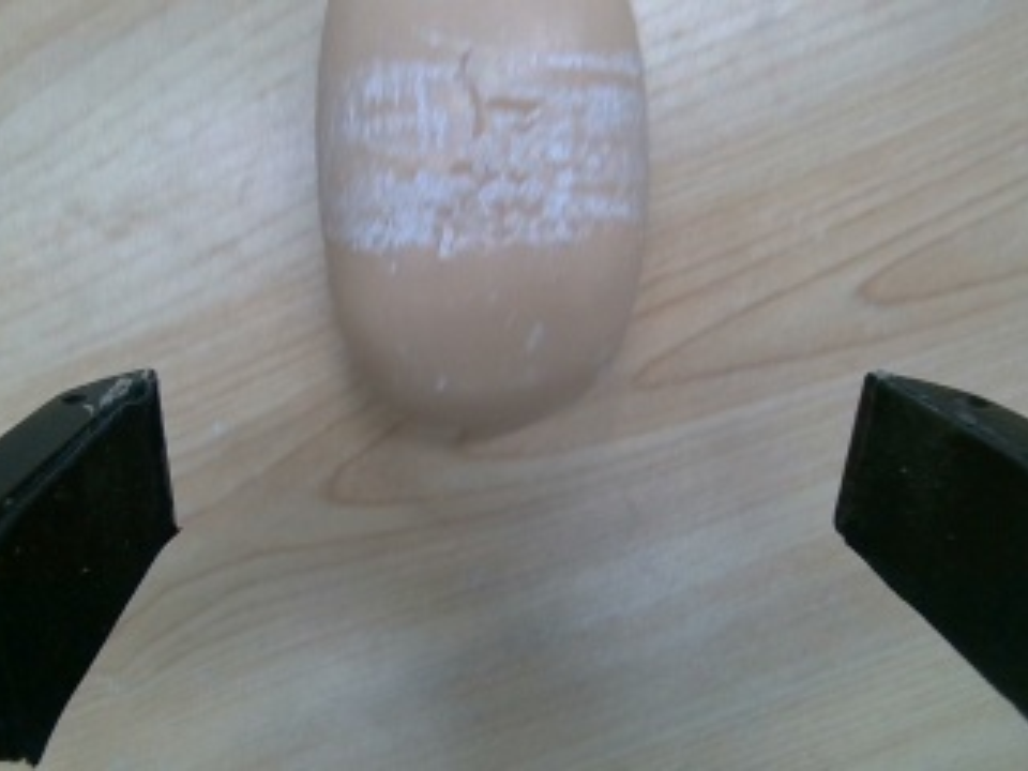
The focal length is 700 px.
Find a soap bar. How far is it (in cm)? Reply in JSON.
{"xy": [483, 210], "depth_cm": 11.2}
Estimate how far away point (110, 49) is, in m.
0.133
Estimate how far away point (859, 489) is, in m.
0.087
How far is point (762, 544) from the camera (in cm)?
14.6
